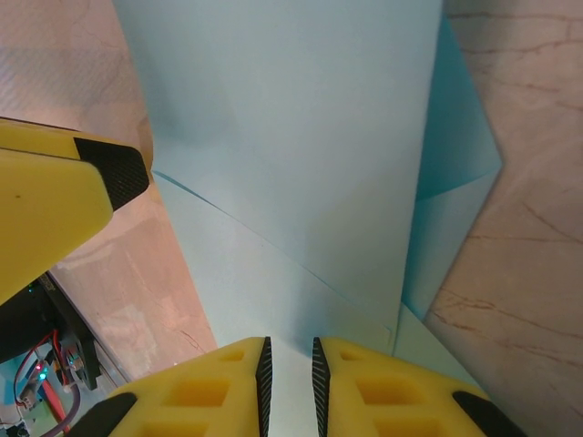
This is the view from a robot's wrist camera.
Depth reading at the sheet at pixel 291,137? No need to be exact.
79 mm
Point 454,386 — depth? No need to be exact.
63 mm
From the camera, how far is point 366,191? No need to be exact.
70 mm
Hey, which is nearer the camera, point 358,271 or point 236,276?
Point 358,271
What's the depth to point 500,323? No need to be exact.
60 mm
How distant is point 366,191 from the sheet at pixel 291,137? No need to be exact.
21 mm
